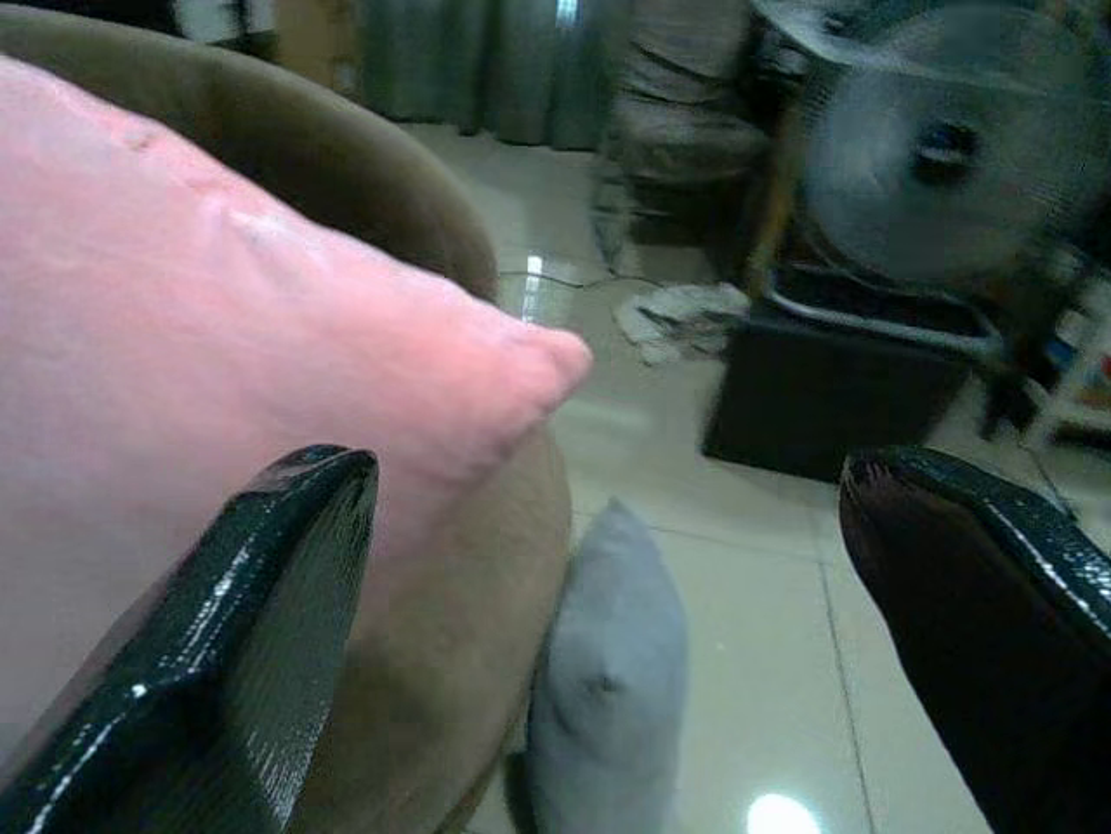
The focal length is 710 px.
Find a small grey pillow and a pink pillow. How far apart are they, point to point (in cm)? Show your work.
Small grey pillow: pixel (611, 678), depth: about 55.4 cm
Pink pillow: pixel (195, 334), depth: about 21.0 cm
Gap across the image: about 27.8 cm
Depth gap = 55.4 - 21.0 = 34.4 cm
Straight-line distance = sqrt(gap across the image^2 + depth gap^2) = sqrt(27.8^2 + 34.4^2) = 44.2 cm
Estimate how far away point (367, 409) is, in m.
0.226
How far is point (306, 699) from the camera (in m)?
0.079
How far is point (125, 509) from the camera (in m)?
0.209
